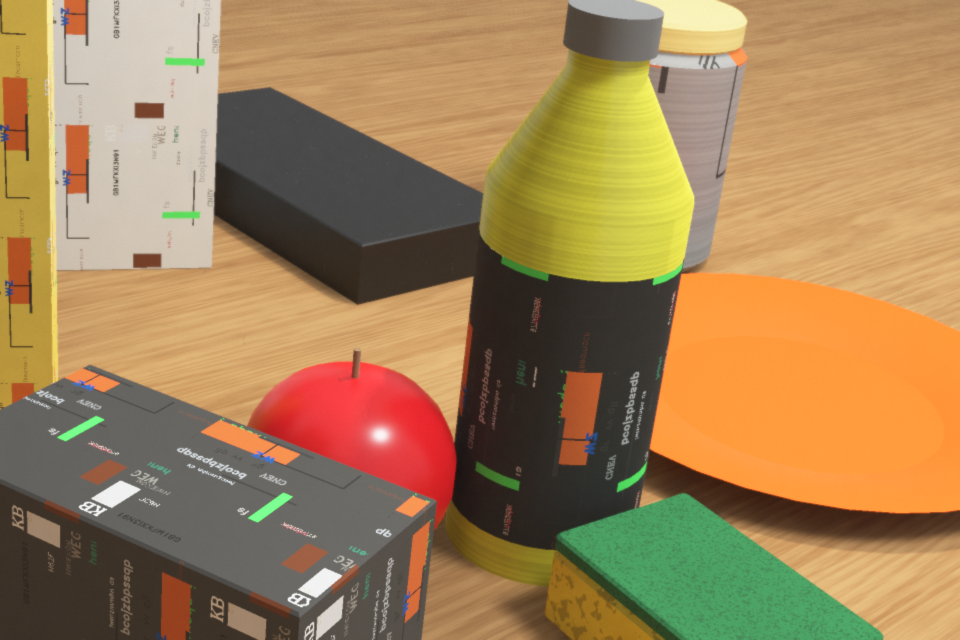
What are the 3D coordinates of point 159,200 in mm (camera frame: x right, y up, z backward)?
(-151, 56, -692)

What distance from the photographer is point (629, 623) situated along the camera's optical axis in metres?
0.45

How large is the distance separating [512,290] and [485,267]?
0.01 metres

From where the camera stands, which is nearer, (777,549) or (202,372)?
(777,549)

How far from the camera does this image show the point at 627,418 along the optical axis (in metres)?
0.48

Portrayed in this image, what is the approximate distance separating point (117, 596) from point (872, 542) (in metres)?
0.30

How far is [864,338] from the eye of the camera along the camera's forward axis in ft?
2.31

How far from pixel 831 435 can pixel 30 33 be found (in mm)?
356

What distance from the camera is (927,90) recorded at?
118.9 cm

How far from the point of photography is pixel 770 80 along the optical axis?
1.16 meters

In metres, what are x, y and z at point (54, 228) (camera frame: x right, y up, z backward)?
(-0.162, 0.035, -0.556)

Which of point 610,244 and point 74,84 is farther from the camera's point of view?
point 74,84

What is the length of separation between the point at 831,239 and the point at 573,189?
43.6cm

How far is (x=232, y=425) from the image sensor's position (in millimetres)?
421

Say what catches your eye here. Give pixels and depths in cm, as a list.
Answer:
- plate [812, 394]: 65.3 cm

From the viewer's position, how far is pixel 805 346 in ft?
2.29

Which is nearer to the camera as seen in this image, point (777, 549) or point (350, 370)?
point (350, 370)

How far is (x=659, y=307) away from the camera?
0.47m
